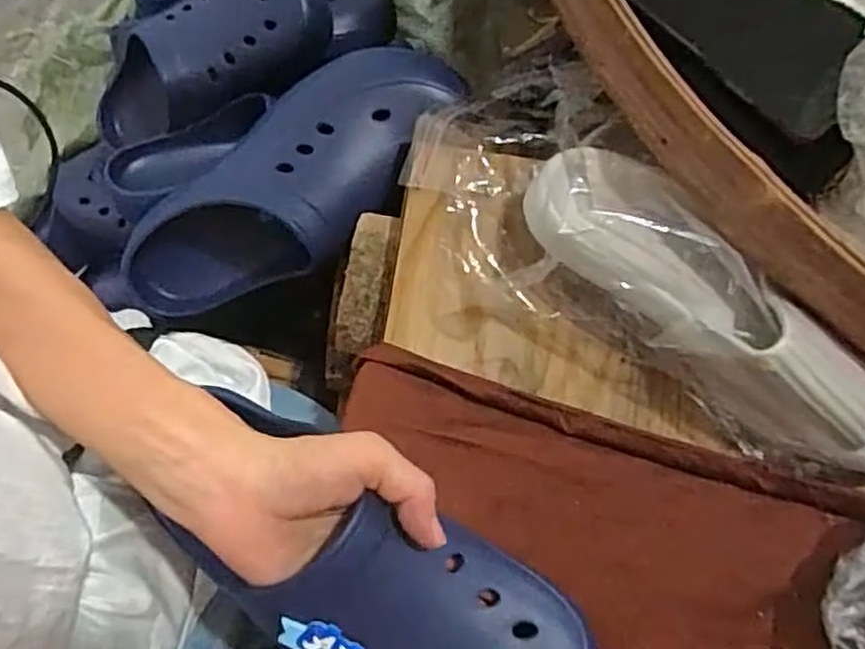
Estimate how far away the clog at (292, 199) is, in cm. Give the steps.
Endpoints: (151, 314), (441, 60)
True size ≈ 29.6 cm
Size in the image = sqrt((441 - 151)^2 + (314 - 60)^2) = 386 px
Focal length ≈ 730 px
Distance from the camera = focal length * true size / size in the image = 730 * 29.6 / 386 = 56.0 cm
